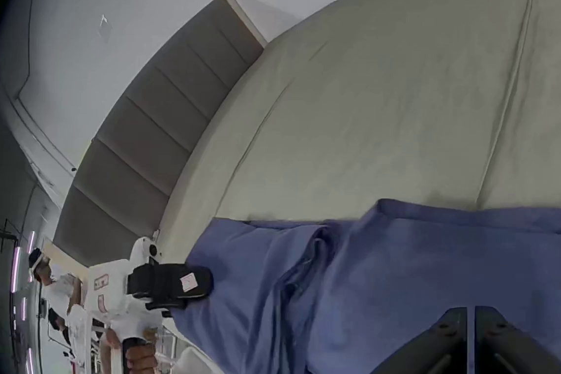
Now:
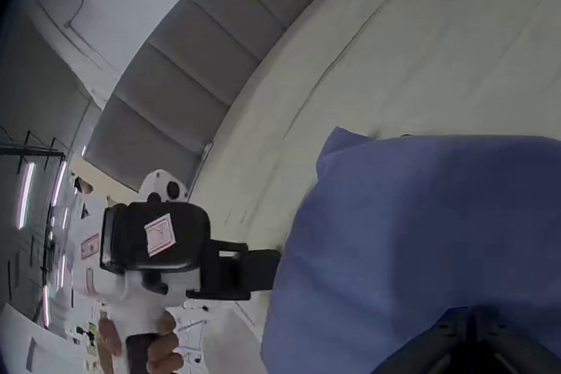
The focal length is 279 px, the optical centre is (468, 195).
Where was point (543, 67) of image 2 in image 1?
[348, 154]
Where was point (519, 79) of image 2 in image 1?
[335, 166]
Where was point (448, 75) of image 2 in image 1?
[302, 168]
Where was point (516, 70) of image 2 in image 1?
[335, 159]
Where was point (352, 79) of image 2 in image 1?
[253, 175]
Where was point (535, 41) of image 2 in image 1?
[349, 135]
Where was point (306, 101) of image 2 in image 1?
[226, 192]
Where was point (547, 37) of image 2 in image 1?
[356, 130]
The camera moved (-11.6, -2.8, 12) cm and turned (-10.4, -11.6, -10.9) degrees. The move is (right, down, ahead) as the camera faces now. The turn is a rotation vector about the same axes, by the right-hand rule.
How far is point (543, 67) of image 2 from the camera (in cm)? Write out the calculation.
Match in image 1: (348, 154)
Lens distortion: too large to triangulate
Estimated depth ≈ 18.9 cm
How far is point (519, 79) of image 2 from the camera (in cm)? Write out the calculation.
Match in image 1: (335, 166)
Lens distortion: too large to triangulate
Estimated depth ≈ 19.2 cm
